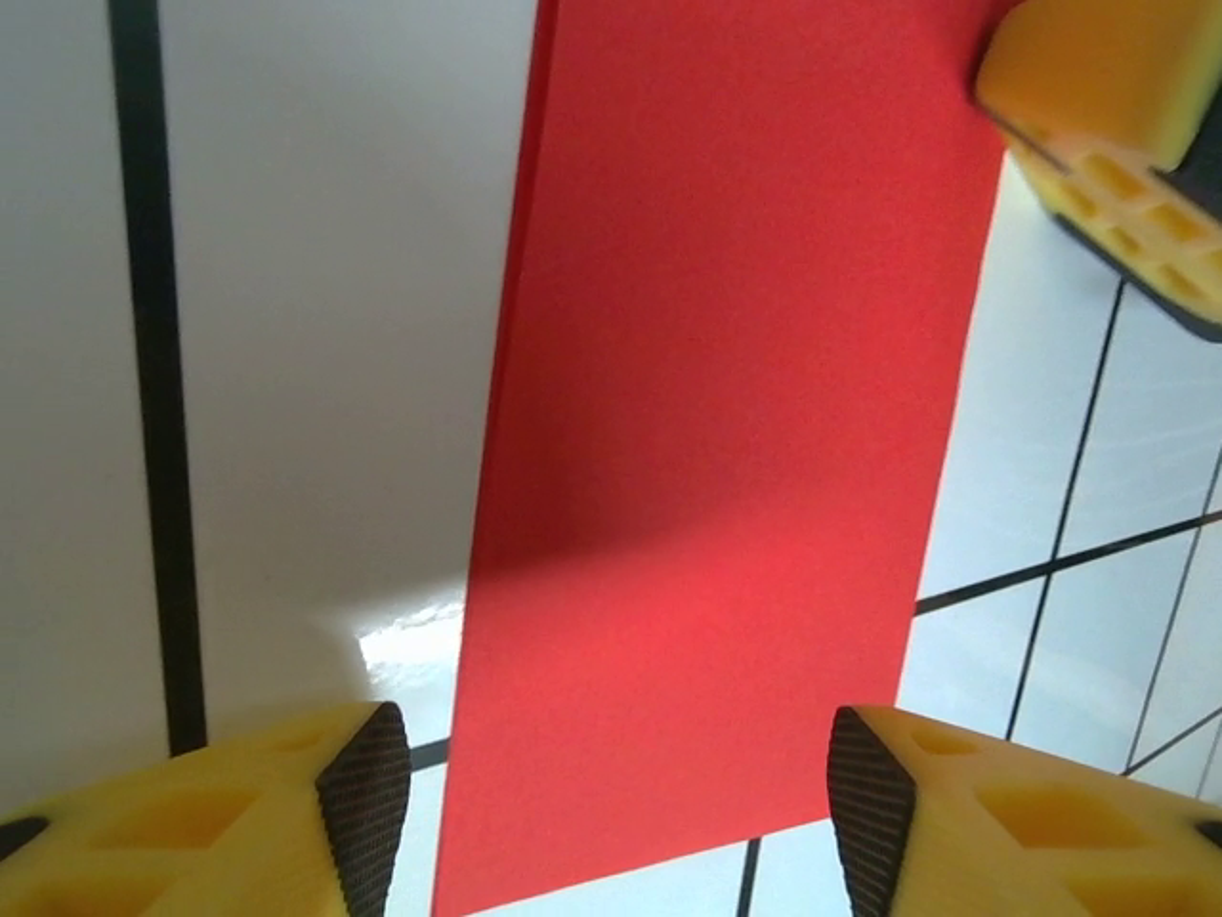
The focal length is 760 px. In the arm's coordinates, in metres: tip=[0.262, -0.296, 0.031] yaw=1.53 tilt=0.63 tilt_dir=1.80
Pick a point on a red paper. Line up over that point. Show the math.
Red paper: pixel (757, 186)
Going straight down, the gripper lands at: (530, 658)
Error right in the picture ≈ 0.039 m
Error up in the picture ≈ 0.066 m
Picture right, in the arm's axes = (cos(yaw), sin(yaw)) = (cos(1.53), sin(1.53)) = (0.041, 0.999)
Picture up, in the arm's axes = (-sin(yaw), cos(yaw)) = (-0.999, 0.041)
Move = error right · picture right + error up · picture up = 0.039 · (0.041, 0.999) + 0.066 · (-0.999, 0.041) = (-0.064, 0.042) m
Target = tip + move = (0.262, -0.296) + (-0.064, 0.042) = (0.198, -0.254) m
Length of the move = √((-0.064)² + 0.042²) = 0.077 m
Already lined up (within 0.02 m)? 0.077 ≥ 0.02, so no
